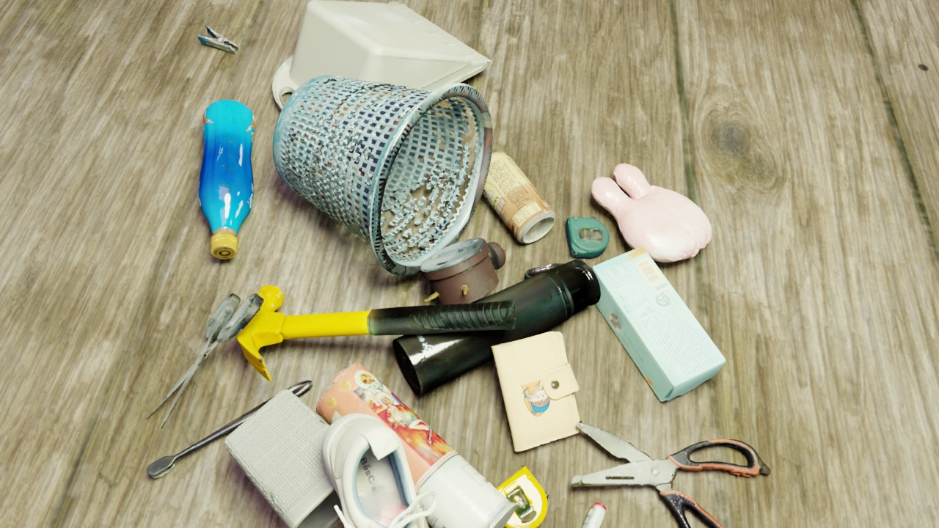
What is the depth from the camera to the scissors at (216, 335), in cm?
71.0
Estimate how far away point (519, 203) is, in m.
0.834
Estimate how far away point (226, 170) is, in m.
0.801
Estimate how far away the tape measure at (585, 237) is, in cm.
86.3
